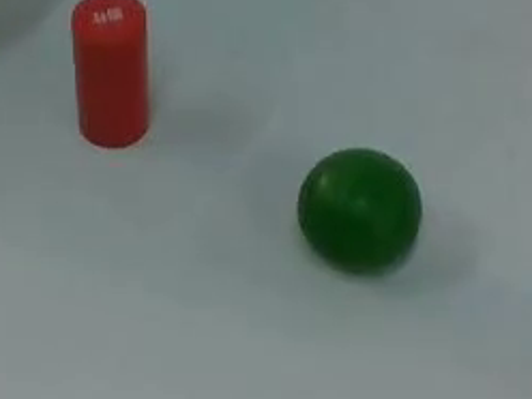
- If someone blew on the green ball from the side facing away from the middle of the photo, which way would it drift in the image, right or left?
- Left.
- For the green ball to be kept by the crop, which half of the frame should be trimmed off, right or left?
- Left.
